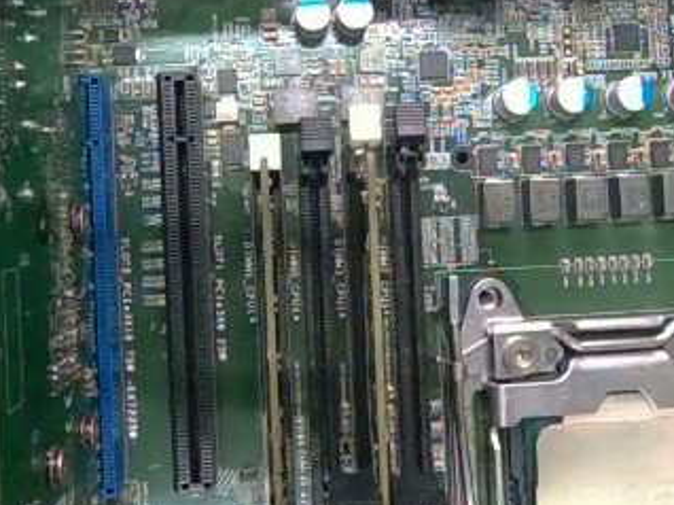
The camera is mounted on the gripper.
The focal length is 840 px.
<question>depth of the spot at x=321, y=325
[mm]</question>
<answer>189 millimetres</answer>
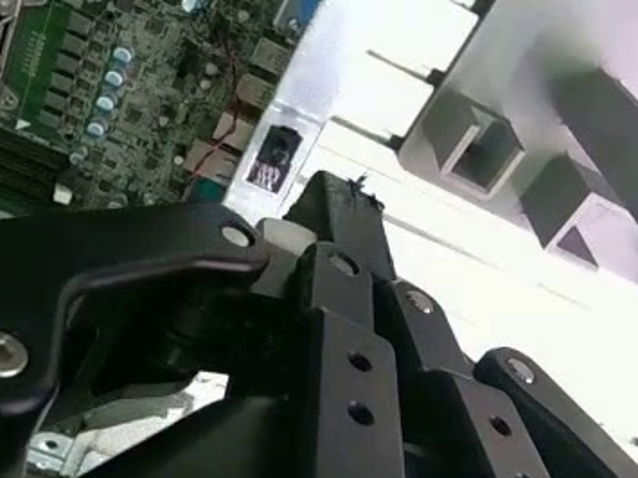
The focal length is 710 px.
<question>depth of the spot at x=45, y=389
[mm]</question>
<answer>70 millimetres</answer>
